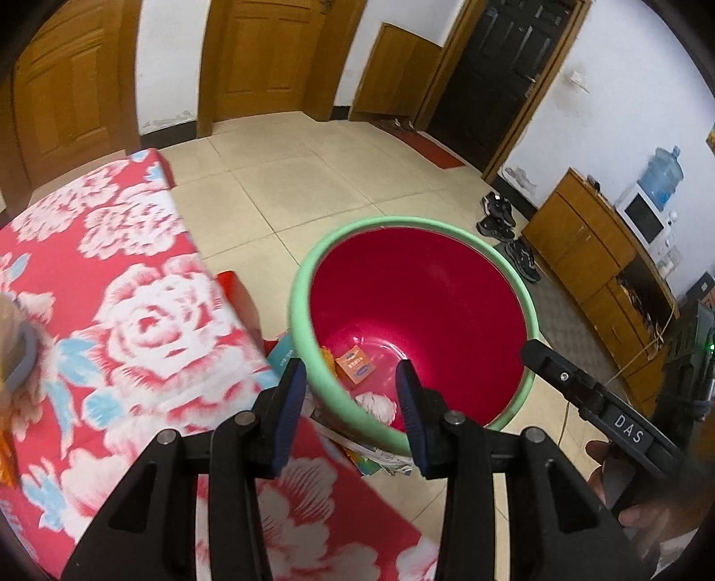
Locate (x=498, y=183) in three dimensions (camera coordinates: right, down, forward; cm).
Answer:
(116.8, -89.9, 185.9)

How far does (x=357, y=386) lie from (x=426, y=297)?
6.85 inches

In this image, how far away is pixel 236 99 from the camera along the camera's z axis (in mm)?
1361

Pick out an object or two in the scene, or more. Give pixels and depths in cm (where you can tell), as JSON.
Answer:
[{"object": "wooden cabinet", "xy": [594, 263]}, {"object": "small orange packet", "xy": [355, 364], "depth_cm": 40.4}, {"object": "red floral cloth", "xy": [111, 290]}]

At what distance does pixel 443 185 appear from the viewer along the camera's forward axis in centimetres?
160.4

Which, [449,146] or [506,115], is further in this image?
[449,146]

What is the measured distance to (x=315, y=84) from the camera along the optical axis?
1553mm

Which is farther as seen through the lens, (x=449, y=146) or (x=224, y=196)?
(x=449, y=146)

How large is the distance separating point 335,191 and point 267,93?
1.10 metres

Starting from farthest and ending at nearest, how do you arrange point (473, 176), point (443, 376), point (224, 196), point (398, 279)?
point (473, 176) → point (224, 196) → point (443, 376) → point (398, 279)

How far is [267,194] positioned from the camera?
1083 mm

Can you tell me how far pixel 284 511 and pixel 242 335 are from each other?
9.9 centimetres

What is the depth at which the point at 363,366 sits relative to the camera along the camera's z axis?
0.41 metres

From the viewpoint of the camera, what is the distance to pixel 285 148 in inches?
53.47

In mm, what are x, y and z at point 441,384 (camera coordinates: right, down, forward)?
(136, 138, 397)

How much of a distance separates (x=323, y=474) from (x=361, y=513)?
30mm

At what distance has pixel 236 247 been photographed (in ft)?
2.90

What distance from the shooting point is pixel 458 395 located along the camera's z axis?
1.106ft
